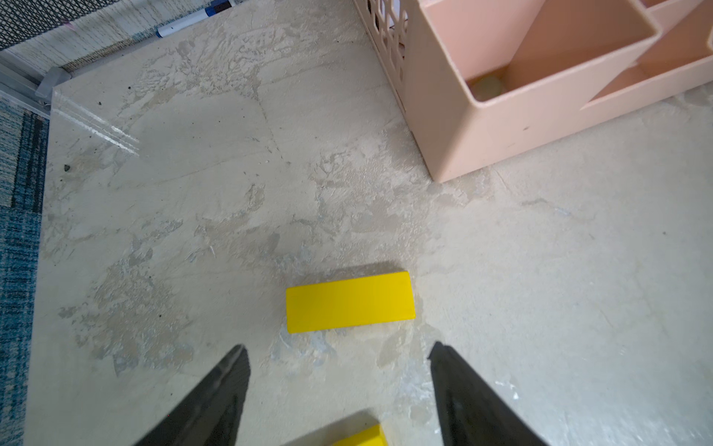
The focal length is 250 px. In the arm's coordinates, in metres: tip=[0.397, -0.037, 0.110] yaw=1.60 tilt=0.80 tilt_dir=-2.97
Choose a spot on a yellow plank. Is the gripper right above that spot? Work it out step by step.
Yellow plank: at (374, 299)
Spot straight below the gripper: (368, 333)
Gap right in the picture ≈ 0.007 m
Gap up in the picture ≈ 0.022 m
Picture right, in the arm's axes = (cos(yaw), sin(yaw)) = (cos(1.60), sin(1.60)) = (-0.029, 1.000)
Picture up, in the arm's axes = (-sin(yaw), cos(yaw)) = (-1.000, -0.029)
Move = gap right * picture right + gap up * picture up = 0.007 * (-0.029, 1.000) + 0.022 * (-1.000, -0.029) = (-0.022, 0.006) m
New position = tip + move = (0.397, -0.037) + (-0.022, 0.006) = (0.375, -0.031) m
Distance to move = sqrt((-0.022)^2 + 0.006^2) = 0.023 m
Lined up (within 0.02 m)? 0.023 >= 0.02, so no
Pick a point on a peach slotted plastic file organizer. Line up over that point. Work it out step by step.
Peach slotted plastic file organizer: at (575, 38)
Spot straight below the gripper: (368, 333)
Gap right in the picture ≈ 0.126 m
Gap up in the picture ≈ 0.148 m
Picture right, in the arm's axes = (cos(yaw), sin(yaw)) = (cos(1.60), sin(1.60)) = (-0.029, 1.000)
Picture up, in the arm's axes = (-sin(yaw), cos(yaw)) = (-1.000, -0.029)
Move = gap right * picture right + gap up * picture up = 0.126 * (-0.029, 1.000) + 0.148 * (-1.000, -0.029) = (-0.152, 0.122) m
New position = tip + move = (0.397, -0.037) + (-0.152, 0.122) = (0.245, 0.085) m
Distance to move = sqrt((-0.152)^2 + 0.122^2) = 0.195 m
Lined up already (within 0.02 m)? 0.195 >= 0.02, so no
